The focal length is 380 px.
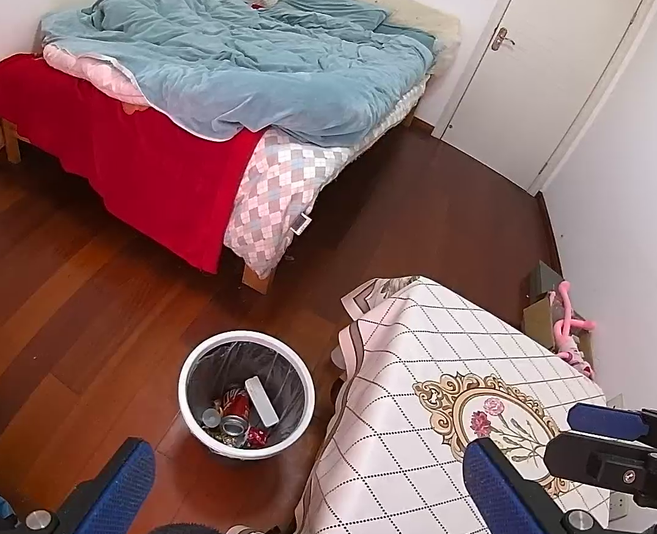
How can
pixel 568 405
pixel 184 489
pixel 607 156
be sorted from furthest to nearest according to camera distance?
pixel 607 156 → pixel 184 489 → pixel 568 405

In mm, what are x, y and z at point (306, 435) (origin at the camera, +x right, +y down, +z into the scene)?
(-52, 411, 855)

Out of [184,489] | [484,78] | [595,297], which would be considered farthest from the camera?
[484,78]

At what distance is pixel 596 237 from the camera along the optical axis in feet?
5.060

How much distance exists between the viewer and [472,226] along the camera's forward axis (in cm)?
185.6

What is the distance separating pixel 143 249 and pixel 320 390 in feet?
2.297

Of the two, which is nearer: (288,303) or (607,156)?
(288,303)

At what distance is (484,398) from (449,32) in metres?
2.333

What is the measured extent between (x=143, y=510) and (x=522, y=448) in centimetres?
76.3

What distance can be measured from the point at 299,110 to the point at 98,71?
1.917ft

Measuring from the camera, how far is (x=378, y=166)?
1.941m

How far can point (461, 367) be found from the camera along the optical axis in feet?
1.907

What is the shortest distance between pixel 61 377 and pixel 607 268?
2026 millimetres

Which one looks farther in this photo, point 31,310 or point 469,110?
point 469,110

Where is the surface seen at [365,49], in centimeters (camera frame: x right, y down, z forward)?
(19.5, -110.8, 166.8)

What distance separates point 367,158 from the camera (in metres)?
1.963

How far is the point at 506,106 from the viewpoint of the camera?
2.262m

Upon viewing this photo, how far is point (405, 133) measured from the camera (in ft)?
8.057

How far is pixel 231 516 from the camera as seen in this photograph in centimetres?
66.3

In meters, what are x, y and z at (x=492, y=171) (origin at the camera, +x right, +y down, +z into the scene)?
(1.227, -0.751, 2.586)

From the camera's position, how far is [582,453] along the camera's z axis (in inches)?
4.17

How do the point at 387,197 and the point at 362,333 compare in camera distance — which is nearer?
the point at 362,333

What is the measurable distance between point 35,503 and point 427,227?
1.746 meters
